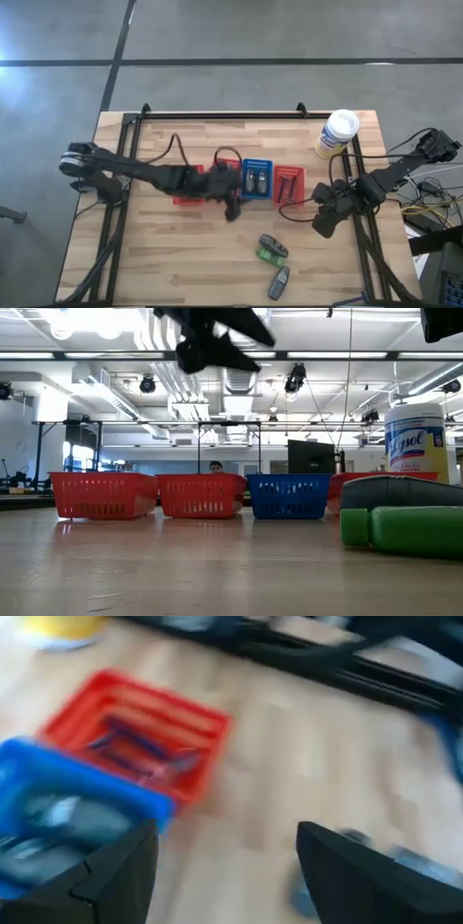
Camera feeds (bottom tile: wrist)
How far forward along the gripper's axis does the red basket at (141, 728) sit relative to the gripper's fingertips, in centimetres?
Close to 28.2 cm.
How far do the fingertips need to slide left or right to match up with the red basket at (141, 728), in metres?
0.079 m left.
